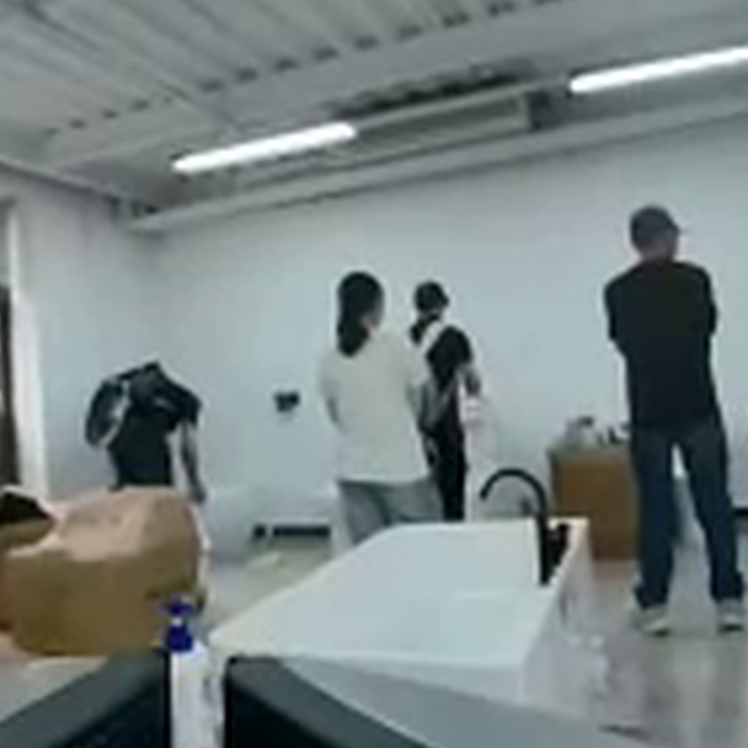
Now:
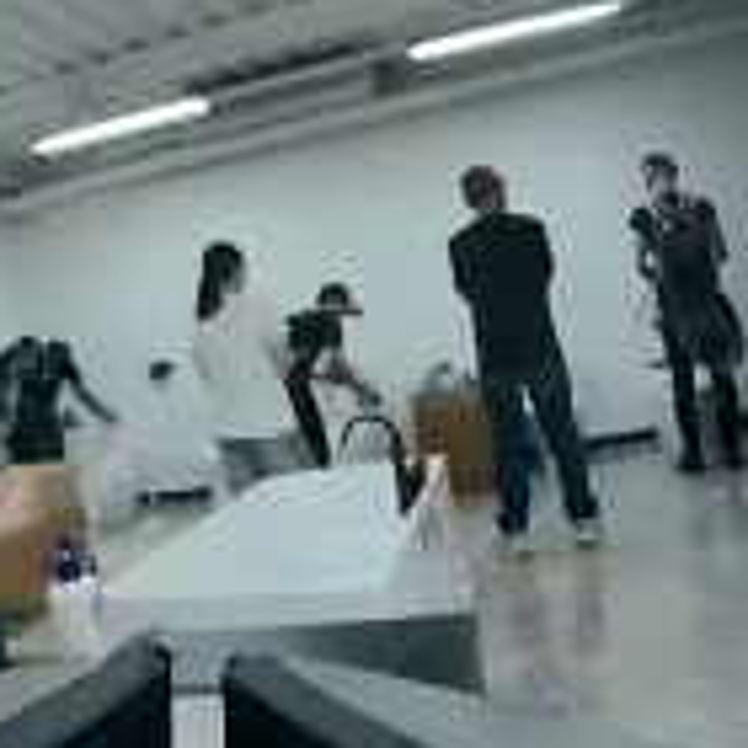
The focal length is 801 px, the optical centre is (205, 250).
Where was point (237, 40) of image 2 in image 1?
[389, 64]
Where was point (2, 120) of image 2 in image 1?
[144, 135]
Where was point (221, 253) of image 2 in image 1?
[360, 285]
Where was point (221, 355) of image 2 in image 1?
[356, 392]
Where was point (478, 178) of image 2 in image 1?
[647, 220]
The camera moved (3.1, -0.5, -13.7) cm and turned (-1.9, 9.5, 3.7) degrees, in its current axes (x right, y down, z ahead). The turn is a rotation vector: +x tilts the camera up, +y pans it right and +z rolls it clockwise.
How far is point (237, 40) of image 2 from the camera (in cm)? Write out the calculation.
Match in image 1: (389, 64)
Lens distortion: small
With the camera's turn undone = (389, 64) rotated by (1.9, -9.5, -3.7) degrees = (241, 33)
Disparity in y = 33 - 40 = -7 px, too small to triangulate
Depth by eye ≈ 432.7 cm
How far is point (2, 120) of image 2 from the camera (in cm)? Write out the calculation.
Match in image 1: (144, 135)
Lens distortion: small
With the camera's turn undone = (144, 135) rotated by (1.9, -9.5, -3.7) degrees = (-2, 113)
Disparity in y = 113 - 120 = -7 px, too small to triangulate
Depth by eye ≈ 471.3 cm
